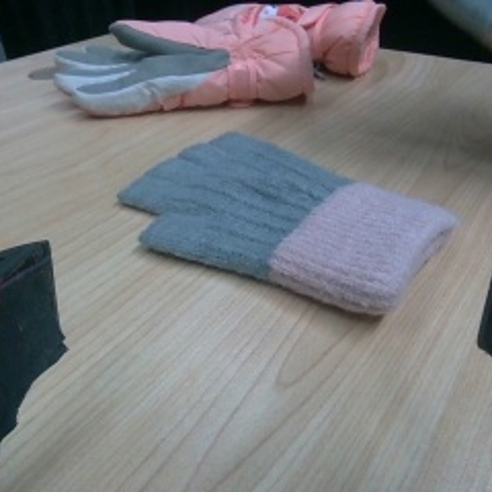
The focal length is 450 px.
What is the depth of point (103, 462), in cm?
13.1
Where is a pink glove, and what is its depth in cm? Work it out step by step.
Pixel: (234, 62)
Edge pixels: (57, 74), (308, 51)
Size in the image = √((308 − 57)² + (74 − 51)²) = 252 px
Real size ≈ 20.2 cm
Depth = focal length × real size / size in the image = 450 × 20.2 / 252 = 36.1 cm
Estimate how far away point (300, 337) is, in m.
0.167
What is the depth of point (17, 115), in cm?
36.2
